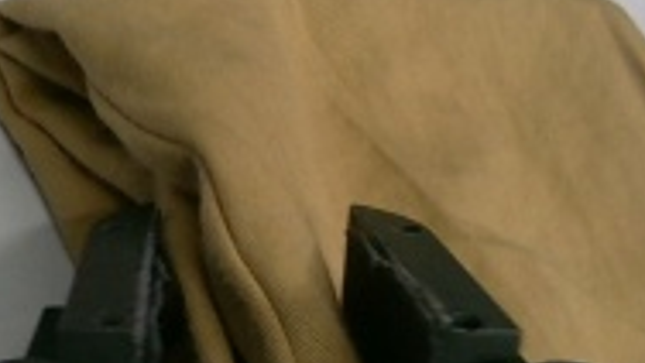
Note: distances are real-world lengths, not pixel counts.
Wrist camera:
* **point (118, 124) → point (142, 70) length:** 0.7 centimetres
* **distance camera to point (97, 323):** 6.7 centimetres
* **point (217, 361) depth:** 7.6 centimetres
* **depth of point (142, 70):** 8.5 centimetres
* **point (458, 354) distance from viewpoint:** 7.2 centimetres
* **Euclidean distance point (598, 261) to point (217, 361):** 11.7 centimetres
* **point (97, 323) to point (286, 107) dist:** 4.6 centimetres
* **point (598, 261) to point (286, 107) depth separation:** 6.9 centimetres
